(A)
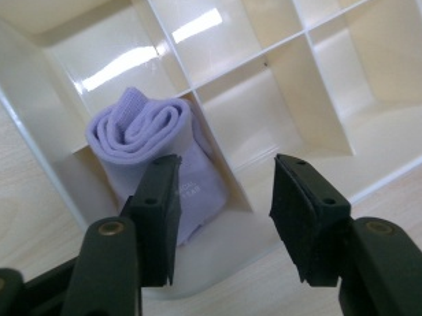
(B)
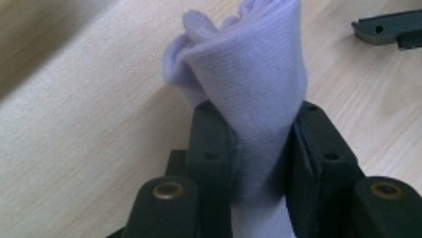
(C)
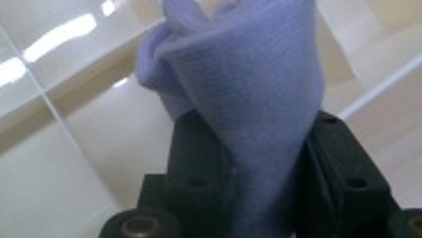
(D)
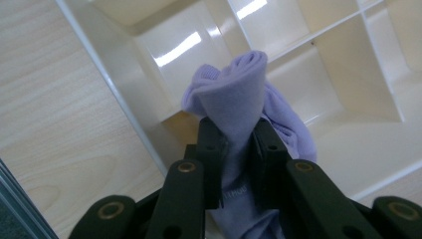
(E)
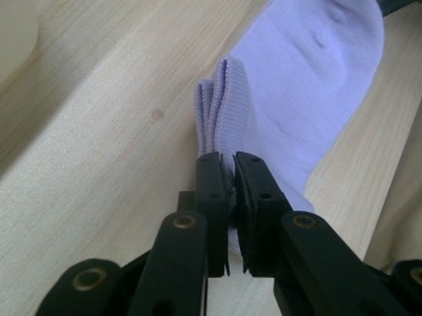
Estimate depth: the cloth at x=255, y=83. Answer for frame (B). 86 mm
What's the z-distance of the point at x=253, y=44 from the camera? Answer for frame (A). 178 mm
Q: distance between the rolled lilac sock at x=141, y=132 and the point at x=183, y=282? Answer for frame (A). 62 mm
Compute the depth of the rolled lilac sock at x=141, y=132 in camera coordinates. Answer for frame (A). 103 mm
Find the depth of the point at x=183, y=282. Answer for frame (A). 117 mm
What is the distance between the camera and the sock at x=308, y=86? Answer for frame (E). 181 mm
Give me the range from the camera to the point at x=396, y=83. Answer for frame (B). 189 mm
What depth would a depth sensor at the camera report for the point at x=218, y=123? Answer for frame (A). 180 mm
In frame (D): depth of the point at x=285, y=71 156 mm
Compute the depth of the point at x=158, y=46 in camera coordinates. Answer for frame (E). 152 mm
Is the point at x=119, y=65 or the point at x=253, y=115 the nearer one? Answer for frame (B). the point at x=253, y=115
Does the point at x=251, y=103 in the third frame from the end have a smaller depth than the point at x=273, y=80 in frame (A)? yes
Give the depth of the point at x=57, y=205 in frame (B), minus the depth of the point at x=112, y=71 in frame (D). 51 mm
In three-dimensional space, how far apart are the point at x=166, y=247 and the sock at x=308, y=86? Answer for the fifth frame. 152 mm
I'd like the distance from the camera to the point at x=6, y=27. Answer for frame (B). 131 mm
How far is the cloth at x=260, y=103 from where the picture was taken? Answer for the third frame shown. 88 mm
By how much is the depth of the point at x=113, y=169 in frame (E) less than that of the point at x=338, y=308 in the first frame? 89 mm
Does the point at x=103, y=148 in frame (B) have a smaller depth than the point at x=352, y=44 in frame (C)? yes
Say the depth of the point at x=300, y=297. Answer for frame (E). 67 mm
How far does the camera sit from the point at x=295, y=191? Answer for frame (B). 90 mm
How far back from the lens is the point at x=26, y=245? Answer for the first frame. 167 mm
